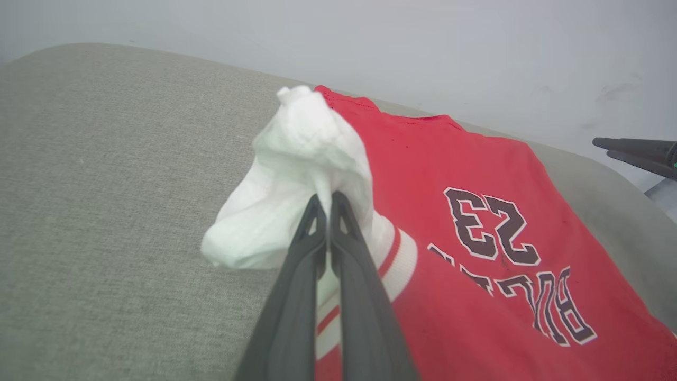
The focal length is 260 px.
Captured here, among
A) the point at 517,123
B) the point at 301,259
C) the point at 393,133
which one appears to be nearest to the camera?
the point at 301,259

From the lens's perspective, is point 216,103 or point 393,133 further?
point 393,133

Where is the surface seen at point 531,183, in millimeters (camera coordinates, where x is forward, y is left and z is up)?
(339, -260, -5)

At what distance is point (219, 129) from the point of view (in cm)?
26.3

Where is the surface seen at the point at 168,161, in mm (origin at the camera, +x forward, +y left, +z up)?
(217, 140, 16)

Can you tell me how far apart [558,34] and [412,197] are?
0.57 m

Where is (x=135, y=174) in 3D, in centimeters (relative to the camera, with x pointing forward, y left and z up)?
(20.1, 15.7, 0.5)

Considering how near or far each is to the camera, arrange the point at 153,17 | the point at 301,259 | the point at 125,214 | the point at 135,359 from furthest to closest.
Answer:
the point at 153,17 → the point at 125,214 → the point at 135,359 → the point at 301,259

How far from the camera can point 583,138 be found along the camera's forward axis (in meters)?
0.70

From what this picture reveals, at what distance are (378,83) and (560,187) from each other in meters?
0.39

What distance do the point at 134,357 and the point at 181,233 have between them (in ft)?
0.24

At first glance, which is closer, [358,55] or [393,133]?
[393,133]

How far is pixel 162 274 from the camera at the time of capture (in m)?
0.16

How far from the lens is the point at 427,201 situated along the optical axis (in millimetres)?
260

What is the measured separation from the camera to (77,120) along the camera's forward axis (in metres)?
0.23

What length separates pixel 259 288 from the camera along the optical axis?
0.543 feet

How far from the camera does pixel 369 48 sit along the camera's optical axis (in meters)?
0.54

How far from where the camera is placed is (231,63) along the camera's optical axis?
54.9cm

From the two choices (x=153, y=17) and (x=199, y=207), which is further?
(x=153, y=17)

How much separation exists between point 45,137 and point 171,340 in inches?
8.23

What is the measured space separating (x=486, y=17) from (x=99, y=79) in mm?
637

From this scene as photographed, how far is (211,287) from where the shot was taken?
15.9 centimetres

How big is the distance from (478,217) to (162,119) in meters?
0.33
